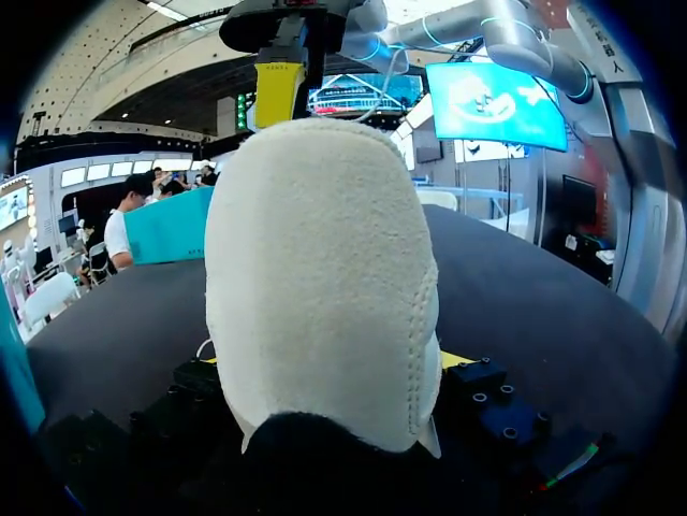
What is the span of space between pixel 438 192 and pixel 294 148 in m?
1.797

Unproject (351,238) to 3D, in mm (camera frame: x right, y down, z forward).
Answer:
(2, -5, 47)

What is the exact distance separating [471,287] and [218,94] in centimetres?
785.4

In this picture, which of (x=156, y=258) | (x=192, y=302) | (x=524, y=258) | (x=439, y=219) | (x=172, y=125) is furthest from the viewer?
(x=172, y=125)

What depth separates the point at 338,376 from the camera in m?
0.045

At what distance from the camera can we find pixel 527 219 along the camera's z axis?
1441 millimetres

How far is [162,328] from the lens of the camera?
0.175 metres

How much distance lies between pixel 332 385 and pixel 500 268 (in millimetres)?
308

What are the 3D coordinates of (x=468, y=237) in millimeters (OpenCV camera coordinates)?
(260, -54, 412)

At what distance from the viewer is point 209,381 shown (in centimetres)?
6.7

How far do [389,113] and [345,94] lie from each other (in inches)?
59.25

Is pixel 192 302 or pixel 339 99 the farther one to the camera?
pixel 339 99

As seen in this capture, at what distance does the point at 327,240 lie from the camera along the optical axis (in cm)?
4.6

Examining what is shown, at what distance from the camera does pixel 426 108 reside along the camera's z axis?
14.914ft

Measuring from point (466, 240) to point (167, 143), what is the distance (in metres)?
8.034

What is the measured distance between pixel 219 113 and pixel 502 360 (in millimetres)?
8205

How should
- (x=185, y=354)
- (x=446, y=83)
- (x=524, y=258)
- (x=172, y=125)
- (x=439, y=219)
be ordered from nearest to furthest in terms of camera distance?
(x=185, y=354) → (x=524, y=258) → (x=439, y=219) → (x=446, y=83) → (x=172, y=125)

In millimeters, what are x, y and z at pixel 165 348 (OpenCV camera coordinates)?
(-156, 76, 147)

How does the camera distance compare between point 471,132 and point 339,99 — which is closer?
point 471,132

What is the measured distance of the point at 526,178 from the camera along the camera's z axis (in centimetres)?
213.8

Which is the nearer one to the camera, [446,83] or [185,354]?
[185,354]

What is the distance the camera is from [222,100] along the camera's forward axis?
5134 mm

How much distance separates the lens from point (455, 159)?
4.085 m
